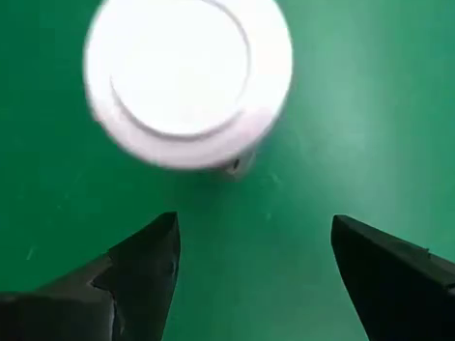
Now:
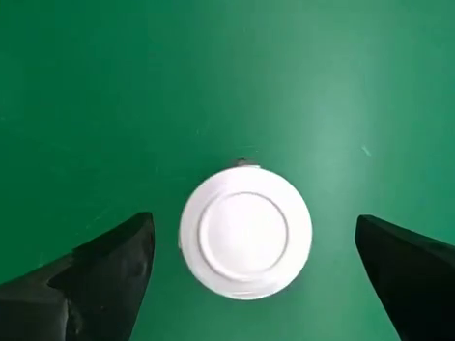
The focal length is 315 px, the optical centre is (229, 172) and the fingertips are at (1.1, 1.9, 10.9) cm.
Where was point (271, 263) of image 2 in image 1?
[236, 97]
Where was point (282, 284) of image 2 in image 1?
[259, 124]
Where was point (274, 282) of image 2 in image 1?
[247, 123]
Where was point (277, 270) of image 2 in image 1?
[246, 101]
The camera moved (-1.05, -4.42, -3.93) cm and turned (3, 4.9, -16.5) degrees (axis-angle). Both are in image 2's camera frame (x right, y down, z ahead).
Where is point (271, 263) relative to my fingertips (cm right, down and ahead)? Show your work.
In image 1: (236, 97)
Lens distortion: small
Corrected for the turn = (236, 97) rotated by (-3, -4.9, 16.5) degrees = (228, 115)
Shift in y = 115 - 263 = -148 px
Pixels from centre = 115 - 172 = -57 px
Depth = (focal length * move down - pixels from centre * move ahead) / shift = (315 * (-4.42) - (-57) * (-3.93)) / (-148) = (-1392.3 - 224.01) / (-148) = -1616.31 / (-148) = 10.9 cm
Right of the camera = (x - centre x) * depth / focal length = (271 - 229) * 10.9 / 315 = 1.5 cm
Down from the camera = (y - centre y) * depth / focal length = (263 - 172) * 10.9 / 315 = 3.1 cm
Offset = (right, down, depth) - fingertips = (1.5, 3.1, 10.9) - (1.1, 1.9, 10.9) = (0.4, 1.2, 0.0) cm
Between the fingers? maybe
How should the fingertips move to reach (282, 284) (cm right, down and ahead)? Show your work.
In image 1: (259, 124)
Lens distortion: small
Corrected for the turn = (259, 124) rotated by (-3, -4.9, 16.5) degrees = (242, 147)
Shift in y = 147 - 284 = -137 px
Pixels from centre = 147 - 172 = -25 px
Depth = (focal length * move down - pixels from centre * move ahead) / shift = (315 * (-4.42) - (-25) * (-3.93)) / (-137) = (-1392.3 - 98.25) / (-137) = -1490.55 / (-137) = 10.9 cm
Right of the camera = (x - centre x) * depth / focal length = (282 - 229) * 10.9 / 315 = 1.8 cm
Down from the camera = (y - centre y) * depth / focal length = (284 - 172) * 10.9 / 315 = 3.9 cm
Offset = (right, down, depth) - fingertips = (1.8, 3.9, 10.9) - (1.1, 1.9, 10.9) = (0.7, 2.0, 0.0) cm
Between the fingers? no
